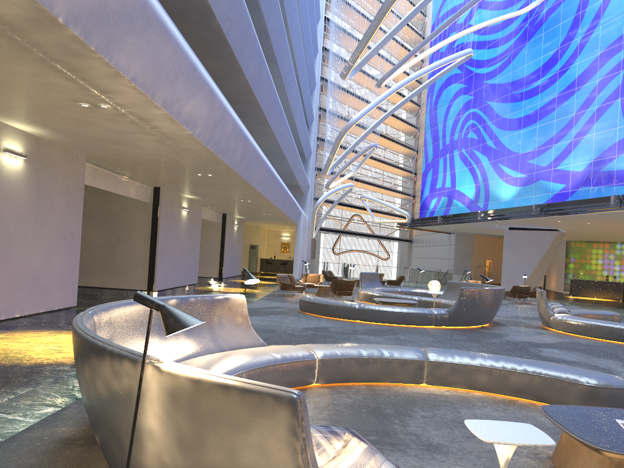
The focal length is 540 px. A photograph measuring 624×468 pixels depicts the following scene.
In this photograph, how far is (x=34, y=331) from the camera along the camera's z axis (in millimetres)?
8730

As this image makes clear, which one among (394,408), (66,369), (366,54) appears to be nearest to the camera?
(394,408)

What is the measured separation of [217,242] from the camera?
93.7 ft

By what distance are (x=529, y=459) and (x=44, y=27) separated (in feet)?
18.6

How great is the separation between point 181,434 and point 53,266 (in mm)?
10157

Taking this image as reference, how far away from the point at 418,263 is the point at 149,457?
57.1 metres

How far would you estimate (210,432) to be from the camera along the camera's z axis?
85.1 inches

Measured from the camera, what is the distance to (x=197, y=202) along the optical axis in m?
22.3

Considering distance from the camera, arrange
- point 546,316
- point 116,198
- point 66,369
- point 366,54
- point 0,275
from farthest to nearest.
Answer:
point 366,54
point 116,198
point 546,316
point 0,275
point 66,369

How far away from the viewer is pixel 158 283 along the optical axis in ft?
59.1

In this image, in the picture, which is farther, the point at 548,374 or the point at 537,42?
the point at 537,42

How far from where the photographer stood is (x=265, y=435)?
202 centimetres

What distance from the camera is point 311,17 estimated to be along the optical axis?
3420 centimetres

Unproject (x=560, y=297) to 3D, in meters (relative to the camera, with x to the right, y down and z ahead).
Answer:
(14.28, 2.59, 30.99)

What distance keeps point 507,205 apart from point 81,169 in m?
25.8

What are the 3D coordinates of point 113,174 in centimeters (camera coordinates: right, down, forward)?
(-536, -210, 1459)

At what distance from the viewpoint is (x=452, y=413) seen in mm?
5416

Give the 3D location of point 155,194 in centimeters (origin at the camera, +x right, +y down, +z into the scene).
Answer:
(-515, -189, 1772)

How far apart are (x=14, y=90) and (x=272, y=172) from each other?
1107 cm

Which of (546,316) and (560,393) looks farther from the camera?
(546,316)

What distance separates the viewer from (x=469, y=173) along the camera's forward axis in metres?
36.1

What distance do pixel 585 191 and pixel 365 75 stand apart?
1216 inches

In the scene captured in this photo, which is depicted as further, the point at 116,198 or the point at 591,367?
the point at 116,198
